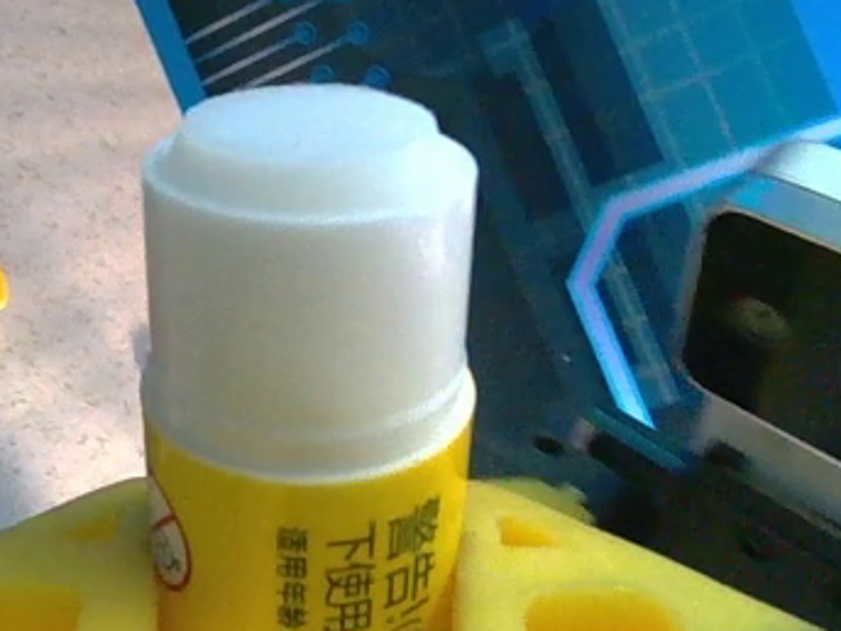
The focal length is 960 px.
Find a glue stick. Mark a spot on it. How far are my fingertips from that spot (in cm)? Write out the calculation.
Where the fingertips would meet: pixel (303, 541), depth ≈ 9.3 cm
Glue stick: pixel (309, 211), depth ≈ 5.8 cm
Ahead = object depth − fingertip depth = 5.8 − 9.3 = -3.5 cm
Right of the fingertips ≈ 0.0 cm
Down from the fingertips ≈ -3.3 cm
Distance = √(ahead² + right² + down²) = √((-3.5)² + 0.0² + (-3.3)²) = 4.8 cm
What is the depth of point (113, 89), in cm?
63.4
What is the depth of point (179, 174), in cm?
6.1
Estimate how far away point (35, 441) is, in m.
0.445
